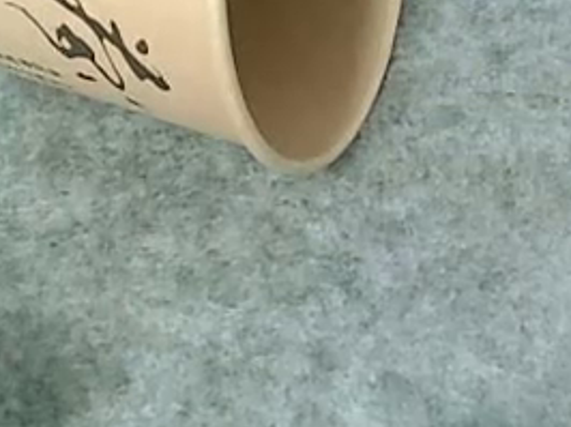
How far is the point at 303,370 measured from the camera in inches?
7.30

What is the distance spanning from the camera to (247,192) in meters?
0.20

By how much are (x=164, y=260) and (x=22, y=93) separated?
0.179 ft

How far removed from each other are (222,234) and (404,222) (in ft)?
0.12

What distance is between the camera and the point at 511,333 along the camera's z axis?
180 mm

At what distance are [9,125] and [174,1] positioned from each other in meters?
0.08

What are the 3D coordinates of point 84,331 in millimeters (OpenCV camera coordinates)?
(-39, 24, 199)

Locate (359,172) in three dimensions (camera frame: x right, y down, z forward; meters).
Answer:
(0.015, -0.008, 0.202)

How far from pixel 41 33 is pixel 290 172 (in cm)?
4.9

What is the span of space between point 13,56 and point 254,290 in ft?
0.20

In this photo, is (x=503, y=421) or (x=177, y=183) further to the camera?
(x=177, y=183)

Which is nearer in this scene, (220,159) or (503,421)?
(503,421)

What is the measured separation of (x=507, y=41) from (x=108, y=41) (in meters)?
0.09

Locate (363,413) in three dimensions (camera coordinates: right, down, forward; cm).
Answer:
(1.4, 3.7, 17.9)

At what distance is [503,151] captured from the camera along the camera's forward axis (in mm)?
197

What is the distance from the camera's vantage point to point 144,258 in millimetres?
203

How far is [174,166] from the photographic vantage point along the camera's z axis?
212mm

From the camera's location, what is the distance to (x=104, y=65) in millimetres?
179

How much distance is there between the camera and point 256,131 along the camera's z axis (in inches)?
6.69

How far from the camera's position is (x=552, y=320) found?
179 mm
